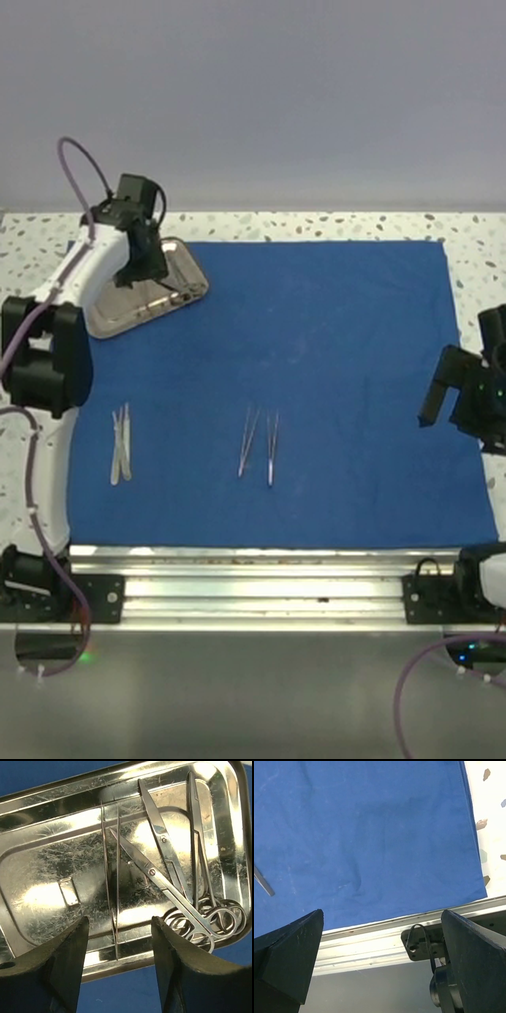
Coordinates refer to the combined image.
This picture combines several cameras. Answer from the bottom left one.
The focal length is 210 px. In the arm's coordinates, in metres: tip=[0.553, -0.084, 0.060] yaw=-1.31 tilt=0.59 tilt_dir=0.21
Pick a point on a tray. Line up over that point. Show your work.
Tray: at (36, 876)
Going straight down, the gripper lands at: (120, 901)
Gap right in the picture ≈ -0.071 m
Gap up in the picture ≈ 0.022 m
Picture right, in the arm's axes = (cos(yaw), sin(yaw)) = (cos(-1.31), sin(-1.31)) = (0.258, -0.966)
Picture up, in the arm's axes = (-sin(yaw), cos(yaw)) = (0.966, 0.258)
Move = gap right × picture right + gap up × picture up = -0.071 × (0.258, -0.966) + 0.022 × (0.966, 0.258) = (0.003, 0.074) m
Goal = tip + move = (0.553, -0.084) + (0.003, 0.074) = (0.556, -0.010) m
Length of the move = √(0.003² + 0.074²) = 0.074 m
Lined up already (within 0.02 m)? 0.074 ≥ 0.02, so no
